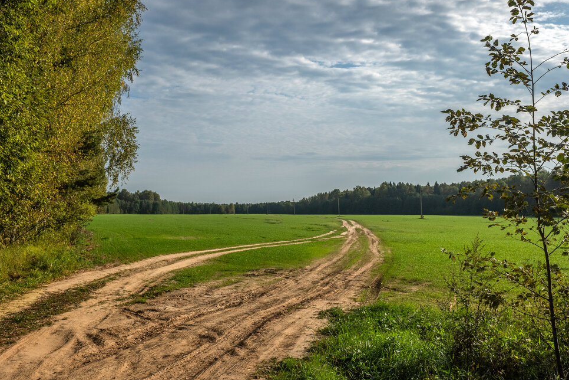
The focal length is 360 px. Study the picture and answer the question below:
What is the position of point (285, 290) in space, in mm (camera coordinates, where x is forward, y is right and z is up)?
(12146, 30, -3356)

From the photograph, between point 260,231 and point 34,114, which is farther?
point 260,231

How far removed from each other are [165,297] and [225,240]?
55.3 ft

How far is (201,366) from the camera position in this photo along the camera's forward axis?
6.32 metres

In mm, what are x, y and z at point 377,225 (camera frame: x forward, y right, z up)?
(51189, 13335, -5025)

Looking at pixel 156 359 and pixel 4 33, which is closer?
pixel 156 359

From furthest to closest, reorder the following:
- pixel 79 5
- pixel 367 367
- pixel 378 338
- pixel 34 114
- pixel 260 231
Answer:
pixel 260 231 → pixel 79 5 → pixel 34 114 → pixel 378 338 → pixel 367 367

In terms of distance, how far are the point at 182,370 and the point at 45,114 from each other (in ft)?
32.9

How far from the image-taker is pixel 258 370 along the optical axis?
623 centimetres

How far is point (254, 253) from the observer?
68.3 ft

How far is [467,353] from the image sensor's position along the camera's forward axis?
5.70 metres

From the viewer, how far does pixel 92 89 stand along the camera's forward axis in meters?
15.9

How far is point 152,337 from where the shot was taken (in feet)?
25.4

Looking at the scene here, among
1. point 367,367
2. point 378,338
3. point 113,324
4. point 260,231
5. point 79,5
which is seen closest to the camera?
point 367,367

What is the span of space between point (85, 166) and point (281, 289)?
15.9m

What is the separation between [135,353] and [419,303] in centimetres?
798

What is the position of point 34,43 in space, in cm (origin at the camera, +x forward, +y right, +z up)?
(1152, -828, 486)

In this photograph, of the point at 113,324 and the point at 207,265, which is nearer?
the point at 113,324

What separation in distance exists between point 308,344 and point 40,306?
7524 mm

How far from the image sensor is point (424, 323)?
8169 mm

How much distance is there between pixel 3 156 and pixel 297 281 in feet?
33.7

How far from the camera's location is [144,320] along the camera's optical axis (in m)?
8.83

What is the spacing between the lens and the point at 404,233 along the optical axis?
38.1m
